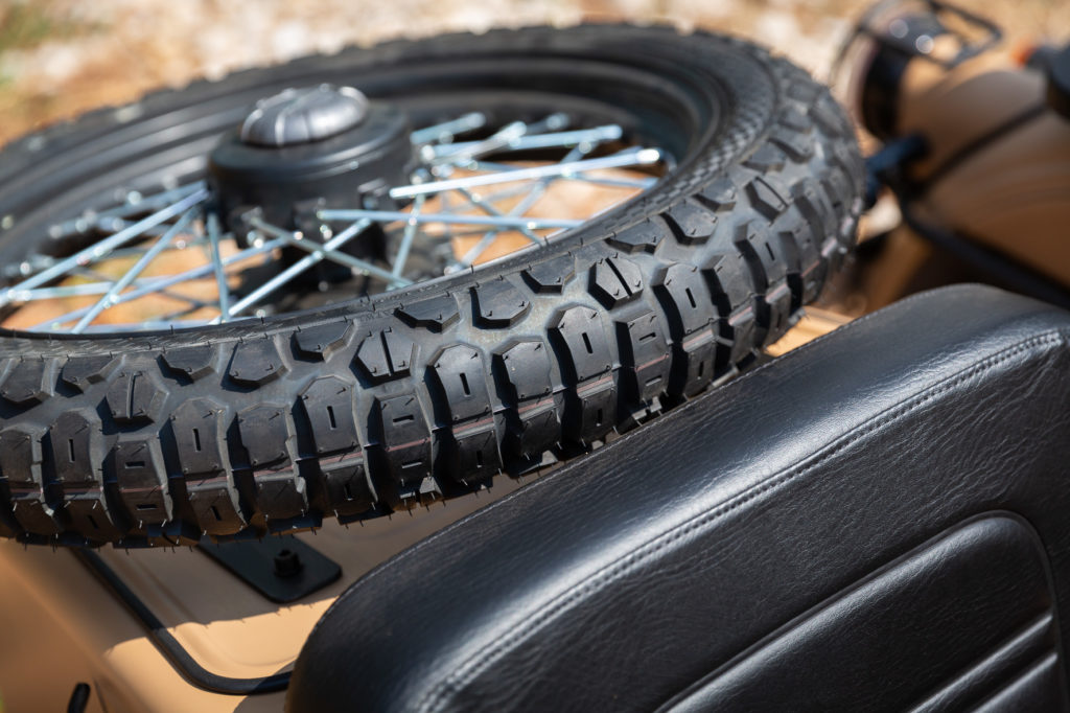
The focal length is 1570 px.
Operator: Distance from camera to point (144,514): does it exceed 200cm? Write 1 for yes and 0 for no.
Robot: 0
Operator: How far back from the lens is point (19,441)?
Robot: About 86.8cm.
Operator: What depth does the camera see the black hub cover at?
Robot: About 113.8cm.
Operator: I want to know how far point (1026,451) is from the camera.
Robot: About 88.4cm.
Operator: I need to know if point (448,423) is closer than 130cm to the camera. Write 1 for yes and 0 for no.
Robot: 1
